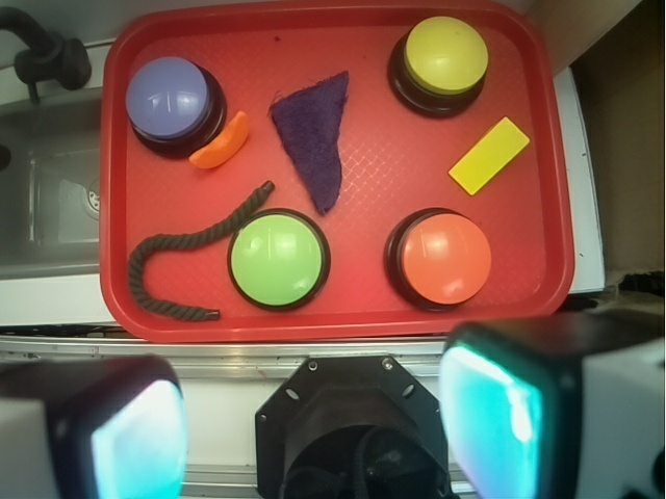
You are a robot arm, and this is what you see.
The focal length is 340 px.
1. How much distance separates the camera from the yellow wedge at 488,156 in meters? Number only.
0.298
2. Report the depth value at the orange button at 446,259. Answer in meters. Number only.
0.264
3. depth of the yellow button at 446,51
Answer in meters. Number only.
0.276
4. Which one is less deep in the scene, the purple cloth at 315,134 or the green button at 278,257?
green button
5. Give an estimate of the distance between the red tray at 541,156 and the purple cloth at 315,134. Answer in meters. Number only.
0.208
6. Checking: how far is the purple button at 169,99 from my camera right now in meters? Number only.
0.267
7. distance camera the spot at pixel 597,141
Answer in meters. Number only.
0.316
